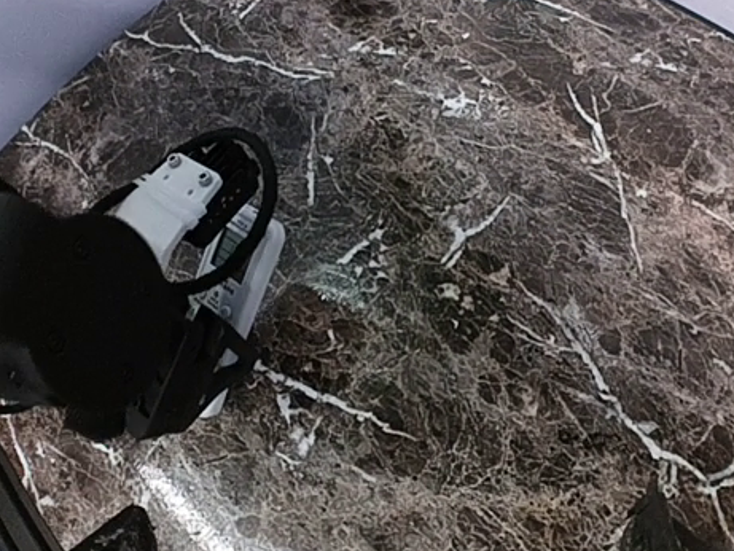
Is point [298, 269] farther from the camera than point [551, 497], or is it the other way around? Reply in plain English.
Point [298, 269] lies farther out.

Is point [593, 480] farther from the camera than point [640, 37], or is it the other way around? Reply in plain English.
Point [640, 37] lies farther out.

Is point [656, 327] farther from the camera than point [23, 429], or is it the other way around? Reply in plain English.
Point [23, 429] lies farther out.

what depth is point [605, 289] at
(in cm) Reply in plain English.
The camera is 33.7 cm from point [605, 289].

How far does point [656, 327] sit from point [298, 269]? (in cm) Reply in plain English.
Best guess: 24.7 cm.

